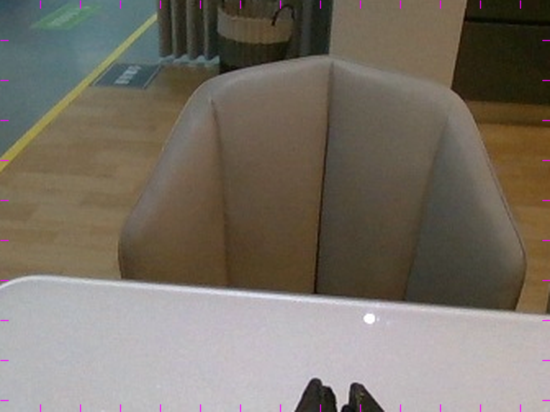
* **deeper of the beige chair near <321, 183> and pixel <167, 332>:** The beige chair near <321, 183>
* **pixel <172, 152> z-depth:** 0.767m
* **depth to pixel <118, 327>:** 0.657m
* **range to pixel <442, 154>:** 0.768m
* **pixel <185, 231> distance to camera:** 0.763m
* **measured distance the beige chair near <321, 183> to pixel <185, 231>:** 0.178m
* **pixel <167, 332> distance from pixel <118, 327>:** 0.051m
